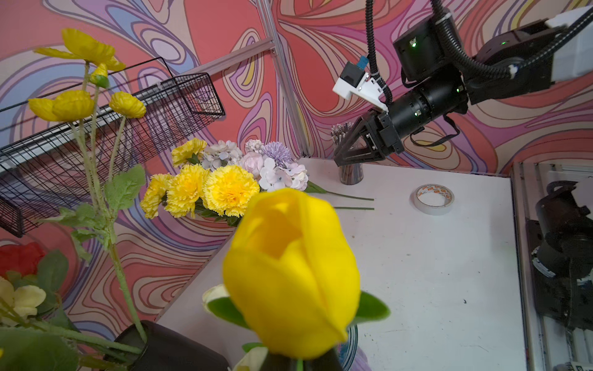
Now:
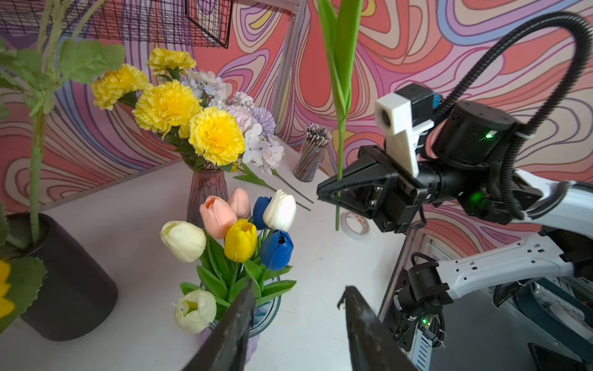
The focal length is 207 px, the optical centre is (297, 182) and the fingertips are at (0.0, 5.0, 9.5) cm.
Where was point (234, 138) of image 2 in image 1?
[244, 184]
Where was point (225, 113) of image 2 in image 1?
[230, 167]
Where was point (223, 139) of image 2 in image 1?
[235, 190]
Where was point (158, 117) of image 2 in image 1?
[181, 202]
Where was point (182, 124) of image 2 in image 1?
[201, 196]
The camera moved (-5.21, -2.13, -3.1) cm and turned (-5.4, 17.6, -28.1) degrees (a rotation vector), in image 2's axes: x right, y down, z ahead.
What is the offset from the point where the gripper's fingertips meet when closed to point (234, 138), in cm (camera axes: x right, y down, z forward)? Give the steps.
Match in image 1: (244, 184)
Lens distortion: small
With the camera's turn undone = (244, 184) rotated by (5.4, -17.6, 28.1) degrees = (181, 118)
Shift in x = 181 - 234 = -53 px
Pixels from centre = 181 - 297 = -116 px
Depth = (focal length × move right - pixels from centre × move ahead) / shift = (207 × (-5.21) - (-116) × (-3.1)) / (-53) = (-1078.47 - 359.6) / (-53) = -1438.07 / (-53) = 27.1 cm
Right of the camera ≈ -8.3 cm
Down from the camera ≈ -5.4 cm
From the fingertips = (right, down, depth) - fingertips = (-8.3, -5.4, 27.1) - (0.0, 5.0, 9.5) = (-8.3, -10.4, 17.6) cm
Would closing now pinch that exact spot? no
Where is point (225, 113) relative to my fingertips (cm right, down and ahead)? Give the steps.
Match in image 1: (230, 167)
Lens distortion: small
With the camera's turn undone = (230, 167) rotated by (5.4, -17.6, 28.1) degrees = (174, 91)
Shift in x = 174 - 225 = -51 px
Pixels from centre = 174 - 297 = -123 px
Depth = (focal length × move right - pixels from centre × move ahead) / shift = (207 × (-5.21) - (-123) × (-3.1)) / (-51) = (-1078.47 - 381.3) / (-51) = -1459.77 / (-51) = 28.6 cm
Right of the camera ≈ -10.0 cm
Down from the camera ≈ -8.8 cm
From the fingertips = (right, down, depth) - fingertips = (-10.0, -8.8, 28.6) - (0.0, 5.0, 9.5) = (-10.0, -13.8, 19.1) cm
Would closing now pinch that exact spot? no
